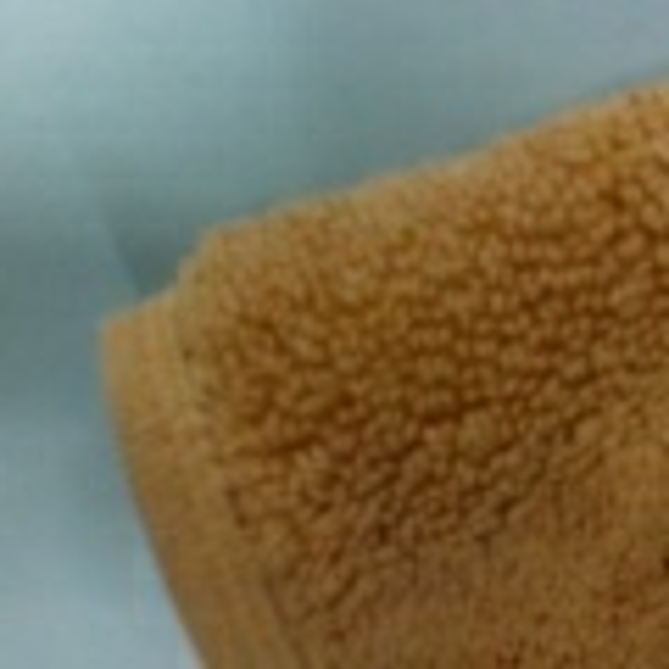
Weighing the spot at (97, 203) against the spot at (253, 370) for camera distance, the nearer is the spot at (253, 370).
distance from the spot at (36, 86) to the terry towel @ (432, 448) is roughly 5.9cm
The distance from the camera to the terry towel @ (432, 448) is 6.8cm.
The segment joining the spot at (487, 209) and the spot at (348, 131) has a length of 2.6cm.
The spot at (253, 370) lies at a distance from the spot at (554, 314) of about 2.5cm.
The nearer to the camera, of the spot at (36, 86) and the spot at (487, 209), is the spot at (487, 209).
